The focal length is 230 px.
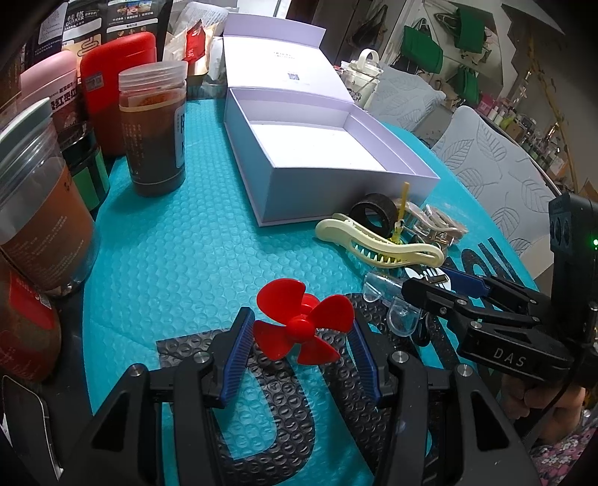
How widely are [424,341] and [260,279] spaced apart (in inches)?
5.32

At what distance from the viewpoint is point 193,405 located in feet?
0.169

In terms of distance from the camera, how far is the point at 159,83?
0.106m

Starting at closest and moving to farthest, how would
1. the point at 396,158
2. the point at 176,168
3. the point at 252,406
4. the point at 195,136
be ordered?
the point at 252,406
the point at 176,168
the point at 195,136
the point at 396,158

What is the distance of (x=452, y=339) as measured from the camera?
0.552 feet

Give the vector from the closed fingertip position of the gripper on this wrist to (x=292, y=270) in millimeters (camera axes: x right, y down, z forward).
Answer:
(-4, -21, 41)

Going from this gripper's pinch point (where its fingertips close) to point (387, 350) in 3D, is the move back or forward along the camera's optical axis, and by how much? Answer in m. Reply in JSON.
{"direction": "back", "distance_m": 0.049}

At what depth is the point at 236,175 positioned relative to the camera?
0.221 metres

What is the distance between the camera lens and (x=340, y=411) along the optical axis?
11.6cm

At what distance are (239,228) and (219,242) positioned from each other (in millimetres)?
22

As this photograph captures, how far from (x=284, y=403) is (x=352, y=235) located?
13.0 cm

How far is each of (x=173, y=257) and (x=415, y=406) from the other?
0.549 feet

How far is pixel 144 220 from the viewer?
16.2 centimetres

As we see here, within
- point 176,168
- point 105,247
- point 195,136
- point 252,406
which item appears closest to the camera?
point 252,406

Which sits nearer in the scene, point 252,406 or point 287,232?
point 252,406

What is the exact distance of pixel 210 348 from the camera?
84mm

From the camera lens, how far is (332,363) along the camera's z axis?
0.446ft

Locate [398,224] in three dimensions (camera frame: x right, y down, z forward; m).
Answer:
(0.088, -0.025, 0.186)

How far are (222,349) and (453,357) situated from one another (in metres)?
0.195

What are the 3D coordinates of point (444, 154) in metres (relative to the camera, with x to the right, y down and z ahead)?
(0.419, -0.280, 0.514)

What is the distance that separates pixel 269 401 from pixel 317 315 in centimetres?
6.3

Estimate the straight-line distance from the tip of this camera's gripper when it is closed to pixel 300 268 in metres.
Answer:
0.050

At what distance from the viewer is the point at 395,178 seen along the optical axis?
20.4 centimetres

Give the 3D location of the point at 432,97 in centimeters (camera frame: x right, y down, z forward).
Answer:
(46.6, -53.9, 55.4)

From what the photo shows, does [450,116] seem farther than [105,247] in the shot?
Yes

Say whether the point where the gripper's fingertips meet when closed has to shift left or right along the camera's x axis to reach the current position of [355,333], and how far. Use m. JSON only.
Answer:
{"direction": "right", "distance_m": 0.027}
